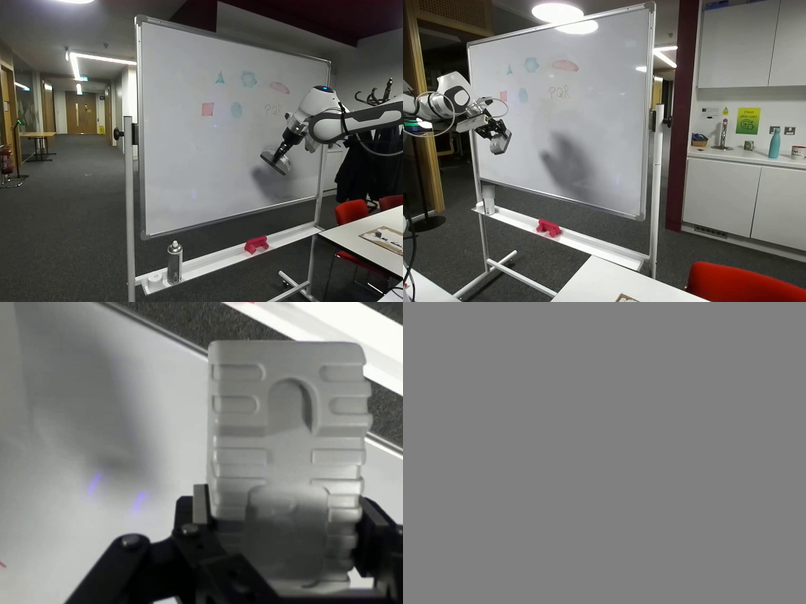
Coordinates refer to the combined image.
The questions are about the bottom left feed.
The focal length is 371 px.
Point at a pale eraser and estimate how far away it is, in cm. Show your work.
Location: (288, 446)
Edge pixels: (287, 587), (289, 340)
Size in pixels = √((289 - 287)² + (587 - 340)²) = 247 px
Physical size ≈ 9.4 cm
Depth = focal length × physical size / size in pixels = 371 × 9.4 / 247 = 14.1 cm
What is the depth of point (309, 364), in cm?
13.1
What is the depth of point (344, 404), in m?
0.131
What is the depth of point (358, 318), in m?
0.638
